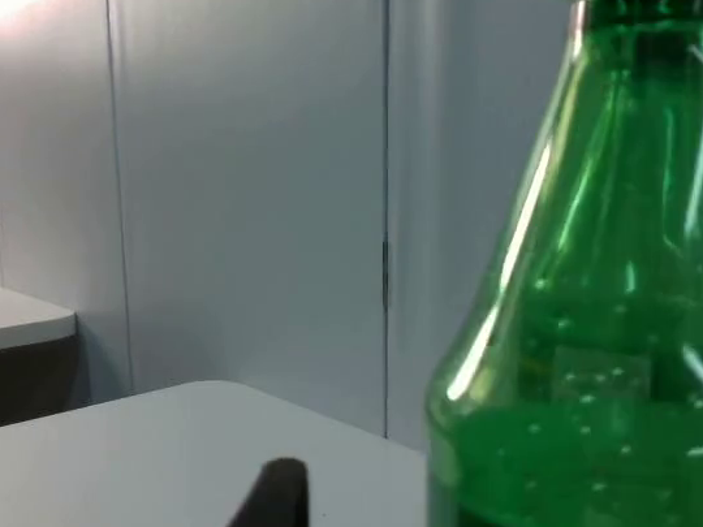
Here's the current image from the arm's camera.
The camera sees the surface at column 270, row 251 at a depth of 635 mm.
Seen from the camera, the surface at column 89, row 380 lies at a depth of 927 mm.
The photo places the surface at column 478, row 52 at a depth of 467 mm.
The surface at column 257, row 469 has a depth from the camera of 504 mm.
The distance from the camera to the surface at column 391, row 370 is 545 mm.
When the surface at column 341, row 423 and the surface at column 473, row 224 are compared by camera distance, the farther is the surface at column 341, row 423.
